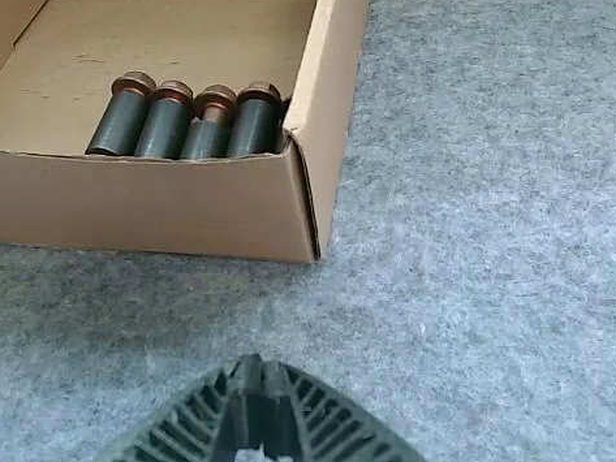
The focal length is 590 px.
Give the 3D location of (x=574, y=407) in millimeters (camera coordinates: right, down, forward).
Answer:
(79, 52, 171)

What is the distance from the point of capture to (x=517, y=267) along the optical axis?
199 millimetres

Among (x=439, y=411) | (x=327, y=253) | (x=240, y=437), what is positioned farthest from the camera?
(x=327, y=253)

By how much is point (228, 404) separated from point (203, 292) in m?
0.100

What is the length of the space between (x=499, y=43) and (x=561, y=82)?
3.5 cm

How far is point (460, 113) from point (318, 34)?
0.286ft

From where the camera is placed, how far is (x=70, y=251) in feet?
0.754

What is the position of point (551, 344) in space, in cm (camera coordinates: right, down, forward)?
(7.6, 3.5, 18.2)

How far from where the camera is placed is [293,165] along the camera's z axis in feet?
0.547

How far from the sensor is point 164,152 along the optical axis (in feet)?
0.700

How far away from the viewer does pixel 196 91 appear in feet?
0.902

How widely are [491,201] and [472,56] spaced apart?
81mm

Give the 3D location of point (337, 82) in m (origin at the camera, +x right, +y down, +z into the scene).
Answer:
(0.011, -0.052, 0.210)

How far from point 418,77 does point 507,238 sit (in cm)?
9.0

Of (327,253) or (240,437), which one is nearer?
(240,437)

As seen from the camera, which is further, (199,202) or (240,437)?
(199,202)

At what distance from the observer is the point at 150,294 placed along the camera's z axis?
0.213 m

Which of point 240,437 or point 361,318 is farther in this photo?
point 361,318

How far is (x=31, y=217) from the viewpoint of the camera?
0.210 metres

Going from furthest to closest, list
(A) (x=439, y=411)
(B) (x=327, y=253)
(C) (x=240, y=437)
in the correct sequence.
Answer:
(B) (x=327, y=253) > (A) (x=439, y=411) > (C) (x=240, y=437)

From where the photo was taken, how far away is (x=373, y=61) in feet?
0.883

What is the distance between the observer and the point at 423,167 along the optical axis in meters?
0.230

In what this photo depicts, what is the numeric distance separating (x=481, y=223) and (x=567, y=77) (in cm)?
8.5
